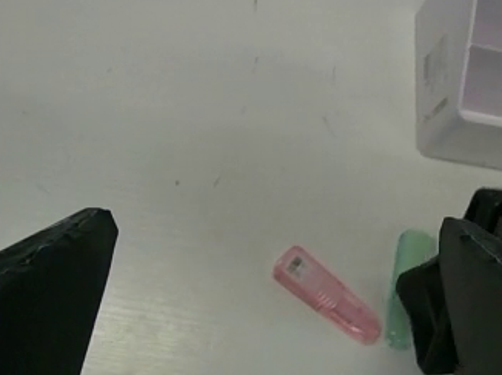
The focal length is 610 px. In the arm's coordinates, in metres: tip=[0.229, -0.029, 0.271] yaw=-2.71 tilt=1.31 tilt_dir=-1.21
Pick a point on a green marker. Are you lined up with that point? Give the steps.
Green marker: pixel (414, 246)
Going straight down, the gripper lands at: (183, 348)
Gap right in the image ≈ 0.158 m
Gap up in the image ≈ 0.076 m
Image right, in the arm's axes = (cos(yaw), sin(yaw)) = (cos(-2.71), sin(-2.71)) = (-0.908, -0.418)
Image up, in the arm's axes = (-sin(yaw), cos(yaw)) = (0.418, -0.908)
Move = gap right · image right + gap up · image up = 0.158 · (-0.908, -0.418) + 0.076 · (0.418, -0.908) = (-0.112, -0.135) m
Goal = tip + move = (0.229, -0.029) + (-0.112, -0.135) = (0.117, -0.164) m
Length of the move = √((-0.112)² + (-0.135)²) = 0.175 m
Lined up (within 0.02 m)? 0.175 ≥ 0.02, so no
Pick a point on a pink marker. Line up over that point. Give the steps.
Pink marker: pixel (299, 271)
Going straight down, the gripper lands at: (183, 348)
Gap right in the image ≈ 0.072 m
Gap up in the image ≈ 0.052 m
Image right, in the arm's axes = (cos(yaw), sin(yaw)) = (cos(-2.71), sin(-2.71)) = (-0.908, -0.418)
Image up, in the arm's axes = (-sin(yaw), cos(yaw)) = (0.418, -0.908)
Move = gap right · image right + gap up · image up = 0.072 · (-0.908, -0.418) + 0.052 · (0.418, -0.908) = (-0.044, -0.077) m
Goal = tip + move = (0.229, -0.029) + (-0.044, -0.077) = (0.185, -0.106) m
Length of the move = √((-0.044)² + (-0.077)²) = 0.089 m
Already lined up (within 0.02 m)? 0.089 ≥ 0.02, so no
